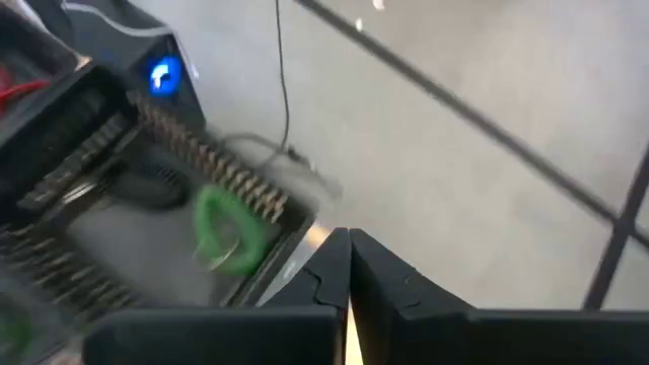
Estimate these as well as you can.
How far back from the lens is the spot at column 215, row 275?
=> 20.7cm from the camera.
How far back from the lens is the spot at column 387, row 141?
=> 51.7cm from the camera.
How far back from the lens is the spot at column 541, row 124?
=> 59.5cm from the camera.
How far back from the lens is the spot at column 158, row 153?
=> 22.4cm from the camera.
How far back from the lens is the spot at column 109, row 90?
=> 19.0cm from the camera.
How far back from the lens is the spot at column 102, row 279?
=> 19.8cm from the camera.
